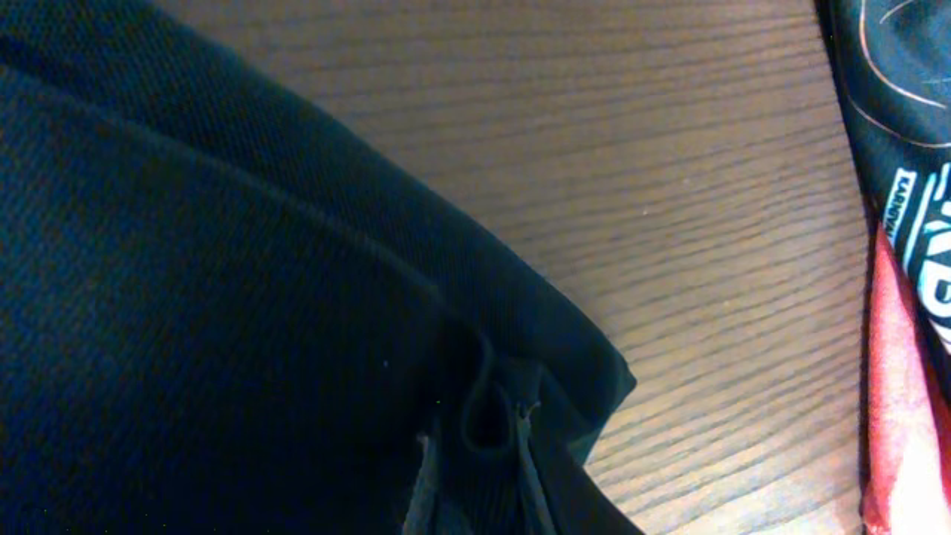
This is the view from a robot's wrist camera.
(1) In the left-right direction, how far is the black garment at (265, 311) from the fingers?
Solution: Left 4.0 cm
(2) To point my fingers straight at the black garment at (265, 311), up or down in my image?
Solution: Up
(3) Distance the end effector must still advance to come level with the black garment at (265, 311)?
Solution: Approx. 1.0 cm
